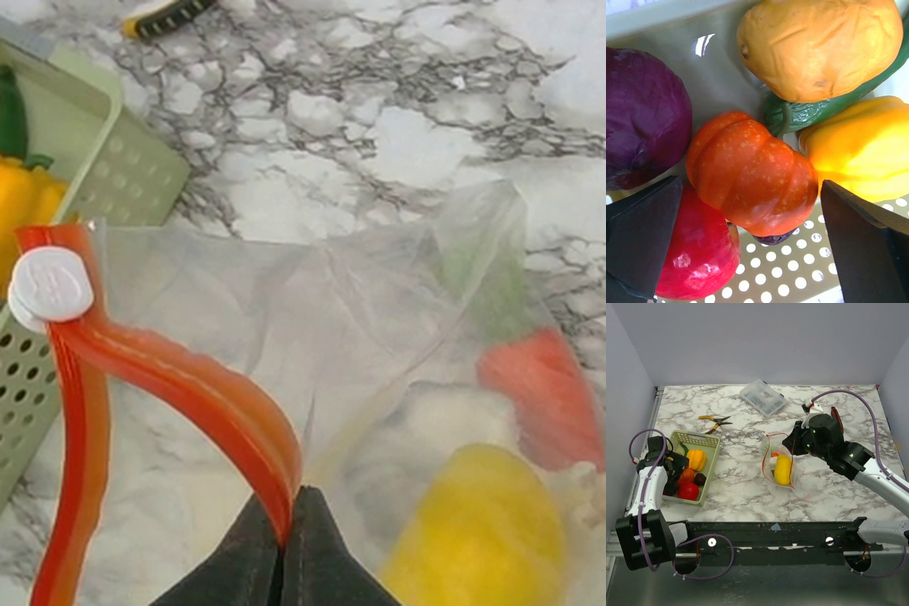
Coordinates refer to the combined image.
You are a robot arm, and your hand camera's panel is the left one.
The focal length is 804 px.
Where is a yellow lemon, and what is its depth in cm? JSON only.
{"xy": [480, 537], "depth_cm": 26.0}
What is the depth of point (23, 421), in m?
0.47
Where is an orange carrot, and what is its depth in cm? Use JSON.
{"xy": [547, 392], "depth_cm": 34.3}
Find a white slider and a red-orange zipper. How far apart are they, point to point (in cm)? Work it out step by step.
White slider: at (48, 288), depth ~ 14.7 cm
Red-orange zipper: at (178, 386), depth ~ 13.0 cm
Gap across the image ~ 3.3 cm
Depth gap = 14.7 - 13.0 = 1.7 cm
Distance = sqrt(gap across the image**2 + depth gap**2) = sqrt(3.3**2 + 1.7**2) = 3.7 cm
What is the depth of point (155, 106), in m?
0.50
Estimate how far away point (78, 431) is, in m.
0.16
